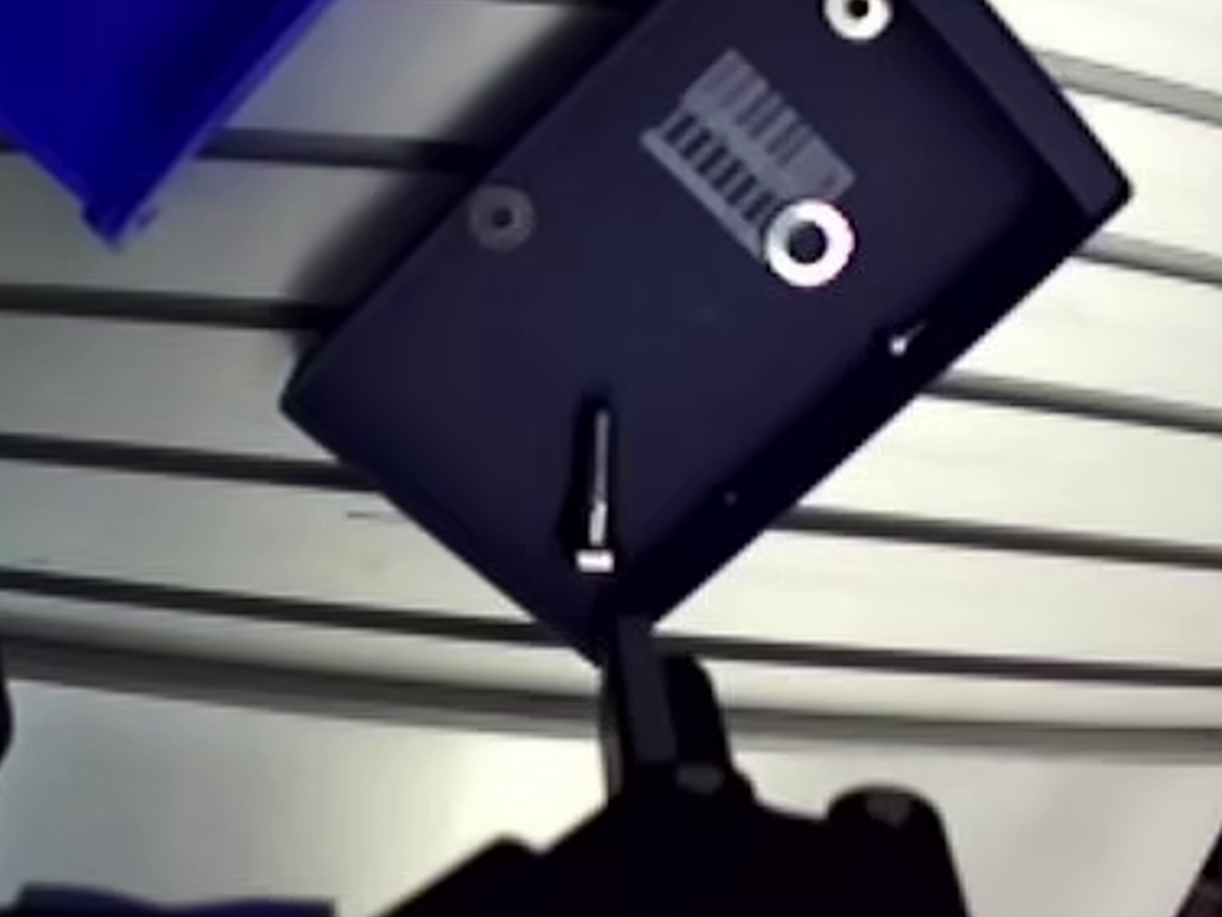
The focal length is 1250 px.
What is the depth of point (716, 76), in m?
0.313
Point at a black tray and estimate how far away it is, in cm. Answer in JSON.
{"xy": [593, 297], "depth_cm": 34.3}
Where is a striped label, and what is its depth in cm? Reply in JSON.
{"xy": [729, 144], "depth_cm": 32.2}
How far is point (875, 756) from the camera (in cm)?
41.2
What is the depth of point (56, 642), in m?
0.407
